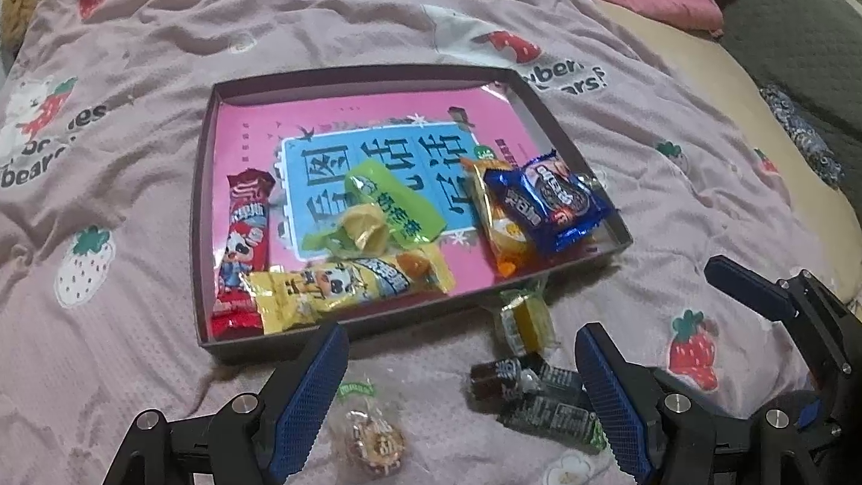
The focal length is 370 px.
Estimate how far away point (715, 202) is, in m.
0.394
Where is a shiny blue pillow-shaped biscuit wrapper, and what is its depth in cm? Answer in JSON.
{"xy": [551, 203], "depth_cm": 23.7}
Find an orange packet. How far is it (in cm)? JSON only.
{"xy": [503, 226], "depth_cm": 24.8}
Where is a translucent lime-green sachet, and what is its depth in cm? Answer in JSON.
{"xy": [394, 203], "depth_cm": 25.3}
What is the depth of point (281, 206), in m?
0.238
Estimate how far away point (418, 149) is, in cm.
30.3
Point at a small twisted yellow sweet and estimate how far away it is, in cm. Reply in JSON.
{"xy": [364, 230], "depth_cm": 21.5}
